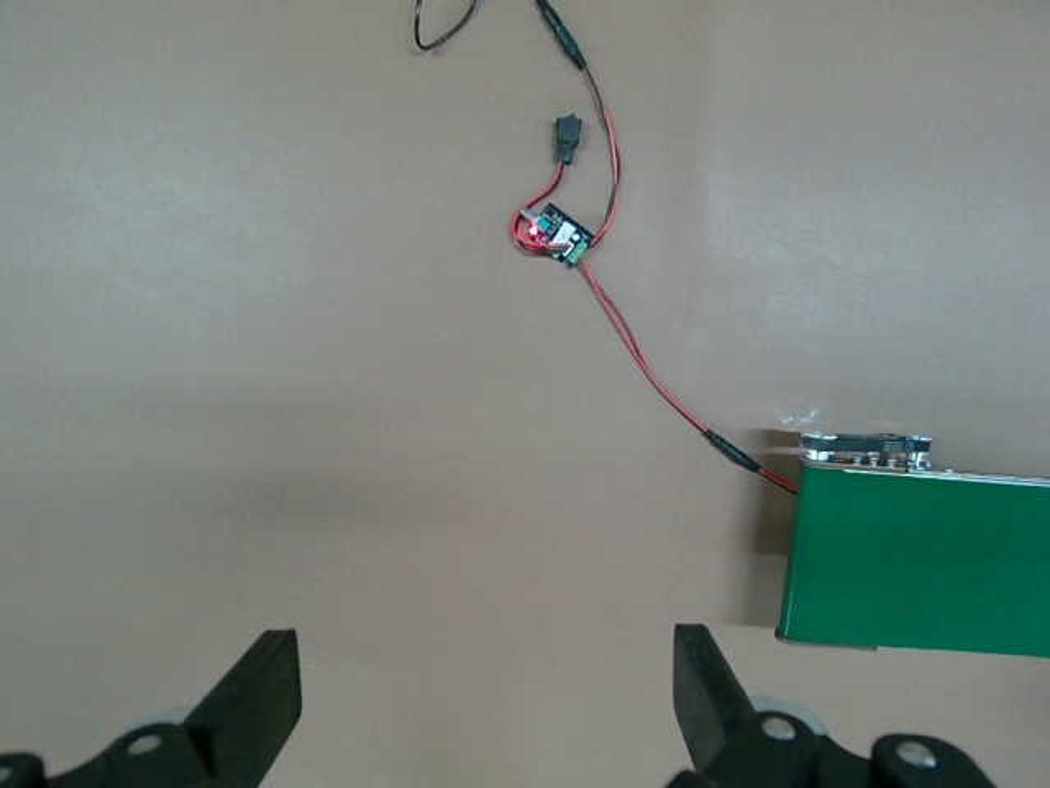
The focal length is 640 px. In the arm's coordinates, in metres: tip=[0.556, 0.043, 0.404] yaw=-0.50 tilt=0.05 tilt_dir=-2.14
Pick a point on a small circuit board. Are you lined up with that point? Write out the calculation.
Small circuit board: at (560, 230)
Going straight down, the gripper lands at: (520, 405)
Offset right in the picture ≈ 0.037 m
Offset up in the picture ≈ 0.152 m
Picture right, in the arm's axes = (cos(yaw), sin(yaw)) = (cos(-0.50), sin(-0.50)) = (0.878, -0.479)
Picture up, in the arm's axes = (-sin(yaw), cos(yaw)) = (0.479, 0.878)
Move = offset right × picture right + offset up × picture up = 0.037 × (0.878, -0.479) + 0.152 × (0.479, 0.878) = (0.105, 0.116) m
Target = tip + move = (0.556, 0.043) + (0.105, 0.116) = (0.661, 0.159) m
Length of the move = √(0.105² + 0.116²) = 0.156 m
Lined up (within 0.02 m)? 0.156 ≥ 0.02, so no
